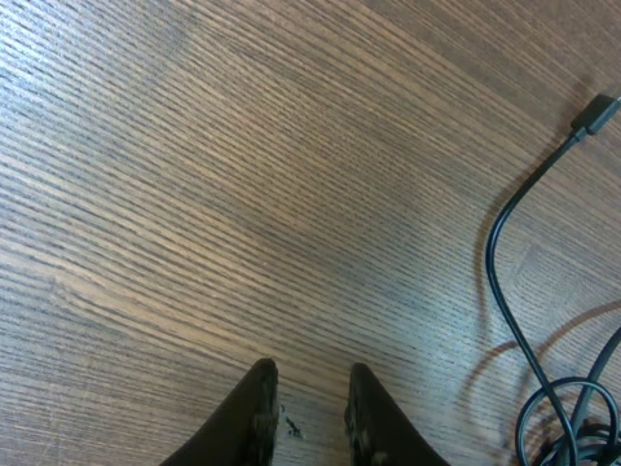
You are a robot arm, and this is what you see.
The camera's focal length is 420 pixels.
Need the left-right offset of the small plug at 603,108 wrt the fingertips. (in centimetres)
I'd say 12.3 centimetres right.
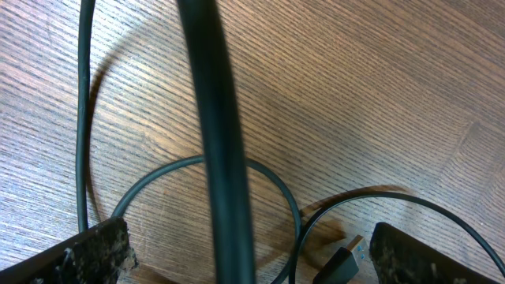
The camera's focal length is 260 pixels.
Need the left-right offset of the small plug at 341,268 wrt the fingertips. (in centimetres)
I'd say 5.1 centimetres right.
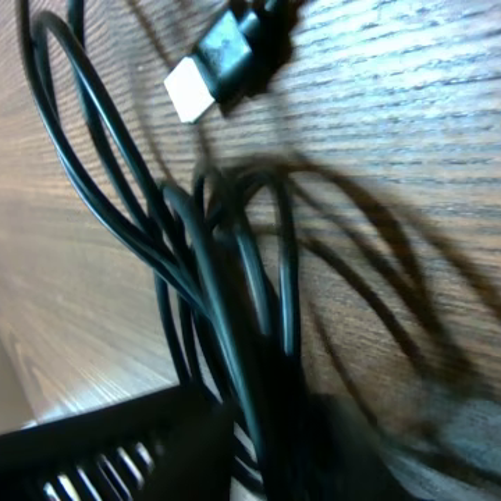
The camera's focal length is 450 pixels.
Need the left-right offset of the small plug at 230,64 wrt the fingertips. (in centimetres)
I'd say 1.2 centimetres left.
